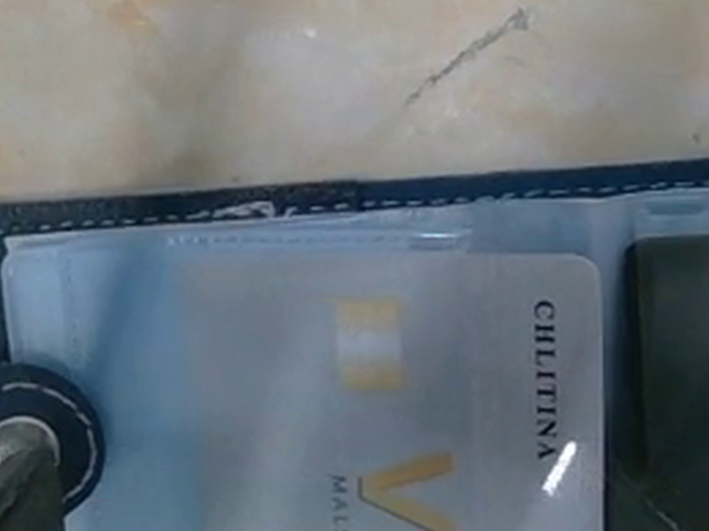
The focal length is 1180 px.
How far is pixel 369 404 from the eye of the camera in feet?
0.486

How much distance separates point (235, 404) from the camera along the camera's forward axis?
0.153 metres

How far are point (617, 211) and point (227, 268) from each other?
4.9cm

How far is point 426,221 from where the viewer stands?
14.7 cm

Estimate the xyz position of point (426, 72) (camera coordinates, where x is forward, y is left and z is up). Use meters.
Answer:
(0.147, -0.009, 0.024)

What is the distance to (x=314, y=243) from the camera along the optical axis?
0.487 ft

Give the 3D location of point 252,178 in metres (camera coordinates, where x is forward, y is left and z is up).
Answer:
(0.153, 0.013, 0.011)

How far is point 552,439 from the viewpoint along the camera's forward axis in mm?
141

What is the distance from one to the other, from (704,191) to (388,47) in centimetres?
4.2

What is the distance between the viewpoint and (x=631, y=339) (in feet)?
0.474

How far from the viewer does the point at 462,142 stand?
148mm

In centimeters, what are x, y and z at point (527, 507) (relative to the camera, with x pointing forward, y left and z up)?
(14.3, -2.1, -3.0)

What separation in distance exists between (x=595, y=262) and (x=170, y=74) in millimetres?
59

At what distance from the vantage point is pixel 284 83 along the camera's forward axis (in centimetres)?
15.0

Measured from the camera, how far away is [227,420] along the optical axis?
0.505 feet

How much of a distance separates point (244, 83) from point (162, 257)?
25 millimetres
